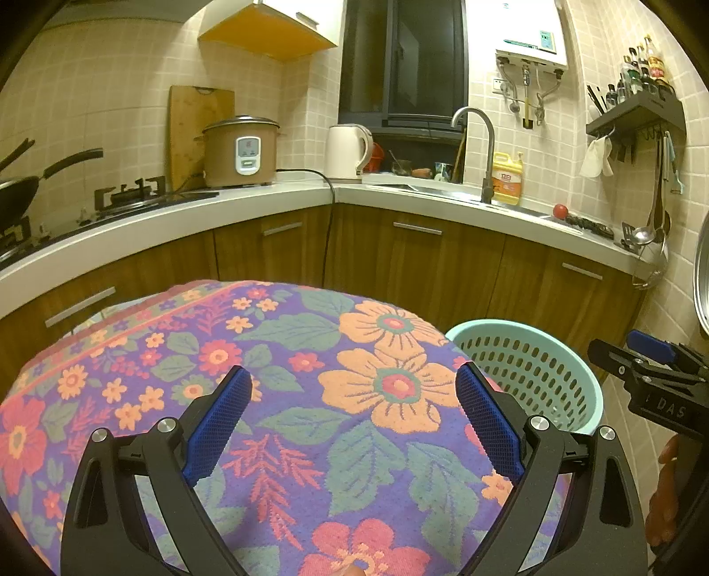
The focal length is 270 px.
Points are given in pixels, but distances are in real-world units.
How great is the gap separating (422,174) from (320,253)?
750 millimetres

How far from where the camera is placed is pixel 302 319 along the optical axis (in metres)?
0.303

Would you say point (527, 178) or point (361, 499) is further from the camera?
point (527, 178)

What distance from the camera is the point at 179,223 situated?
1.285 feet

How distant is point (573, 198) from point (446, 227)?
2.590 ft

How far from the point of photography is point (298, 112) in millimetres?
1100

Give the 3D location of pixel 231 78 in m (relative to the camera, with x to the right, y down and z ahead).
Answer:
(-0.544, -0.953, 0.832)

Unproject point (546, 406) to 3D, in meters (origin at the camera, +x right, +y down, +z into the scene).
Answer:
(0.344, 0.201, 0.369)

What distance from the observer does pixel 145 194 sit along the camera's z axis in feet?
1.533

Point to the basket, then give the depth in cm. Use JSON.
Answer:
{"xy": [527, 368], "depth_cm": 42.0}

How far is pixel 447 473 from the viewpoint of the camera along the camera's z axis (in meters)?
0.145

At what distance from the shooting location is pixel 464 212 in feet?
2.159

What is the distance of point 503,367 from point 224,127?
0.967 m

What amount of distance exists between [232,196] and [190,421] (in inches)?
22.10

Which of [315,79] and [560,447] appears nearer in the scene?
[560,447]

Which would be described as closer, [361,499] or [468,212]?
[361,499]

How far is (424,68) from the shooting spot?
1026mm

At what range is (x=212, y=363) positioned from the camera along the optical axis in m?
0.227

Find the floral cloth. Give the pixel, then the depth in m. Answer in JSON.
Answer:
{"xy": [275, 381], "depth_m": 0.217}
